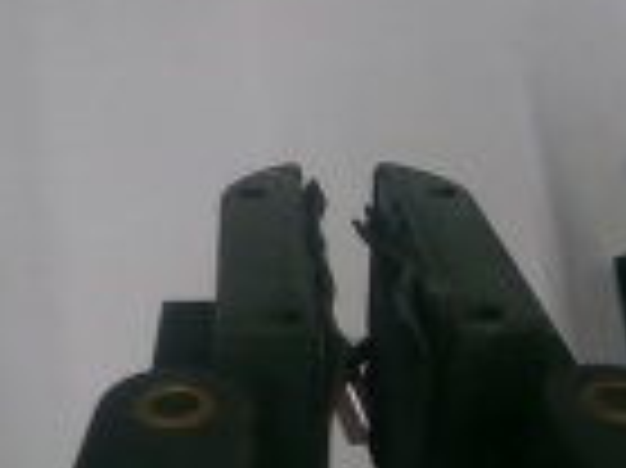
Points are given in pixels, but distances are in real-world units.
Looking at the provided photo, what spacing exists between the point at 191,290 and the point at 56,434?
0.126 feet

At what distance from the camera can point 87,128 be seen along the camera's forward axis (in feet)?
0.655

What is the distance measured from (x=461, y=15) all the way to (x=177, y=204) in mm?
75

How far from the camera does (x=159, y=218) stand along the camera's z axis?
0.199m

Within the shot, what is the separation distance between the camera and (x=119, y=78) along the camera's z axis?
0.664 ft

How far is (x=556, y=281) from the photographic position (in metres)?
0.209

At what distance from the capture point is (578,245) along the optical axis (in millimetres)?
211

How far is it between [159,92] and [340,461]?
84mm

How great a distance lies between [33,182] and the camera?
196mm

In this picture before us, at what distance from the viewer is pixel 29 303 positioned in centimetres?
19.2

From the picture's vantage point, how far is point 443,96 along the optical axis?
0.212m

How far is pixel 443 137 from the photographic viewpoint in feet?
0.692

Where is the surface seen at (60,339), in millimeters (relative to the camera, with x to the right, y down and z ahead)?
(-50, 21, 192)

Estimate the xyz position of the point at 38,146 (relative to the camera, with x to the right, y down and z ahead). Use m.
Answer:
(-0.057, -0.018, 0.198)

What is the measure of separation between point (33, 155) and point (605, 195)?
0.121m

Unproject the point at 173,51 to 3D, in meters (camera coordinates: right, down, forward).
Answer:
(-0.030, -0.039, 0.205)
